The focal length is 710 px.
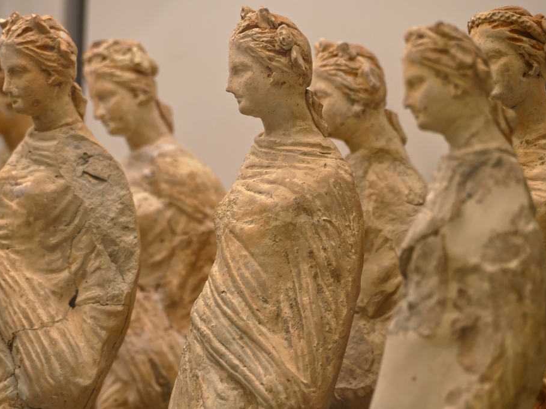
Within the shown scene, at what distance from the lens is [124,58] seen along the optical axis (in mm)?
3973

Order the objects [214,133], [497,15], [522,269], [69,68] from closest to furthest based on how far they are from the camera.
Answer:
[522,269] → [497,15] → [69,68] → [214,133]

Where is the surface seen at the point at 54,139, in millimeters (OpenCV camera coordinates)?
(-876, -259, 2849)

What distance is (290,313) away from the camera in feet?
7.21

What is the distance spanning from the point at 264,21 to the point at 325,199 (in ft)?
2.09

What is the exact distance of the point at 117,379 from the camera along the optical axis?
3592mm

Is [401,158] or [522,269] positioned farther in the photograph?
[401,158]

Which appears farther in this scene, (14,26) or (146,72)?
(146,72)

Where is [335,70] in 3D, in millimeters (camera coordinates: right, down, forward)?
(276, -595, 3168)

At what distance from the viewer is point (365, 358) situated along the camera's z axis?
2.98 metres

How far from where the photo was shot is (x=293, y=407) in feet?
6.87

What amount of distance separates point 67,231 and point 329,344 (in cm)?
119

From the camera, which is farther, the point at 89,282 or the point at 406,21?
the point at 406,21

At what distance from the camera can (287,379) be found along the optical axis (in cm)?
211

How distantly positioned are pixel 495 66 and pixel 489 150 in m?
0.89

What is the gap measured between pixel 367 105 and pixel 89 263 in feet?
4.52

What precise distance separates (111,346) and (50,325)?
0.81ft

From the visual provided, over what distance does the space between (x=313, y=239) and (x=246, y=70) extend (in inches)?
24.0

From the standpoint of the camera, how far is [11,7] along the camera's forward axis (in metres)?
5.77

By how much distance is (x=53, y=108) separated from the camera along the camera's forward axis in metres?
2.88

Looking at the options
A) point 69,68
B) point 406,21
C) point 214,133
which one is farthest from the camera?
point 214,133

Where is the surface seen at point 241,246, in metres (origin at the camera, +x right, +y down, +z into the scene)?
(-0.10, 0.13, 2.28)

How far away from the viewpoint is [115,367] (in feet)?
11.8
